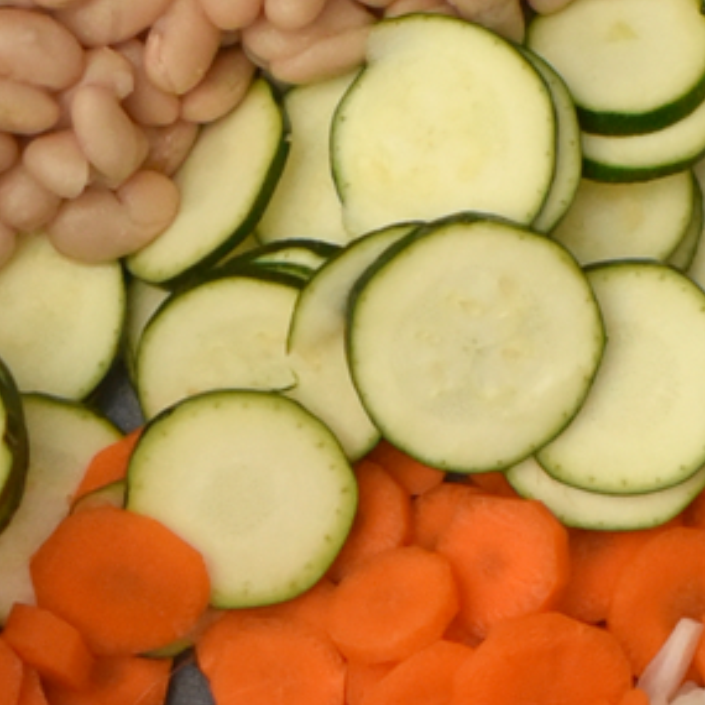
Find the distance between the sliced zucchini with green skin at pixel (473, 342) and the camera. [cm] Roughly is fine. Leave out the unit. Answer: 41
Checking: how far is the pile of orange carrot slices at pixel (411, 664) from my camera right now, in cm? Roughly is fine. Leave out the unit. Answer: 42
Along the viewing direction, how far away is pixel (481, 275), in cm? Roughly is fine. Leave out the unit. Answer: 41
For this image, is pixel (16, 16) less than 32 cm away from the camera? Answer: no
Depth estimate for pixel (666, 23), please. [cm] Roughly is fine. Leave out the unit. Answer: 43
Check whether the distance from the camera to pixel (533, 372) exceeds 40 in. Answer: no
